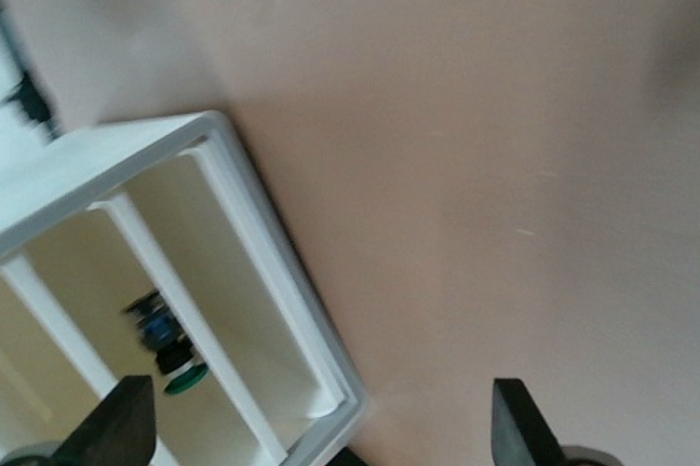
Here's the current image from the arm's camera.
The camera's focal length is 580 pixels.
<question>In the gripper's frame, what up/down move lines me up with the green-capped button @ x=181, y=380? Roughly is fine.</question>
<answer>4 inches down</answer>
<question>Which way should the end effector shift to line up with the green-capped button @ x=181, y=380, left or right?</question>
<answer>Left</answer>
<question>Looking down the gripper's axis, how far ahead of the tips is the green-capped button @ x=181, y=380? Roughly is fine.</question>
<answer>~11 inches</answer>
